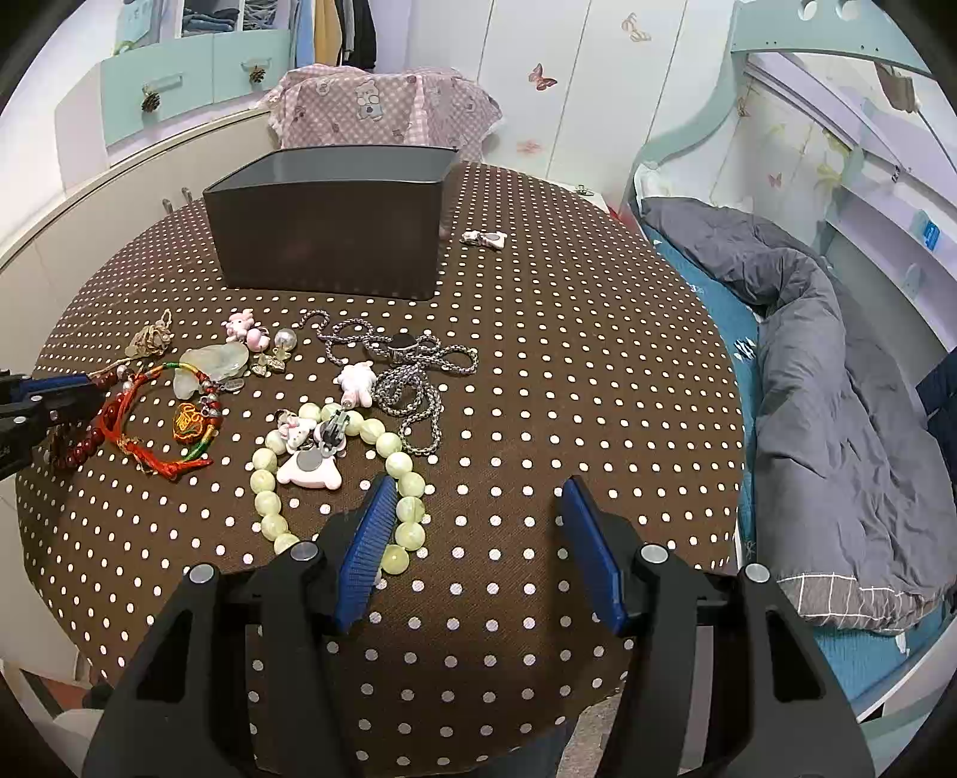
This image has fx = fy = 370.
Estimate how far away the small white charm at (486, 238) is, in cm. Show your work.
True size ≈ 3.1 cm
Endpoints: (462, 233), (505, 242)
Size in the image = √((505 − 462)² + (242 − 233)²) = 44 px
Distance = focal length × true size ÷ size in the image = 370 × 3.1 ÷ 44 = 26.1 cm
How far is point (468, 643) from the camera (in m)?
0.09
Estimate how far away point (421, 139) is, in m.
0.81
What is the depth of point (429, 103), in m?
0.79
